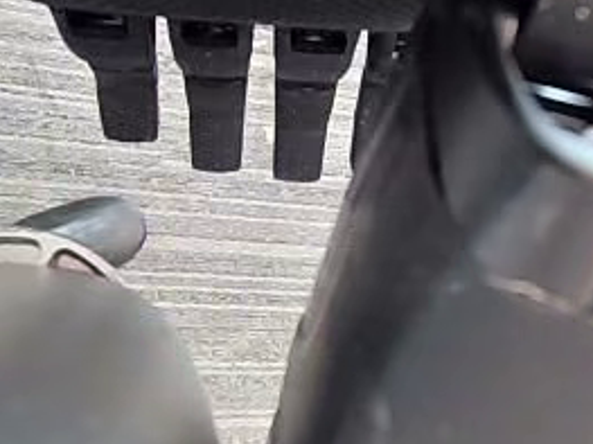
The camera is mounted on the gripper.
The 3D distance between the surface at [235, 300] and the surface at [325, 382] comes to 54.6 centimetres.
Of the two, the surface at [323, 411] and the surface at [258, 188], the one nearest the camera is the surface at [323, 411].
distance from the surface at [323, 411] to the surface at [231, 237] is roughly 53.5 centimetres
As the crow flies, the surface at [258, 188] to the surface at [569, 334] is 56.1 centimetres.
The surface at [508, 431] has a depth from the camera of 6.2 centimetres.
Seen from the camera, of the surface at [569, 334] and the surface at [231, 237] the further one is the surface at [231, 237].
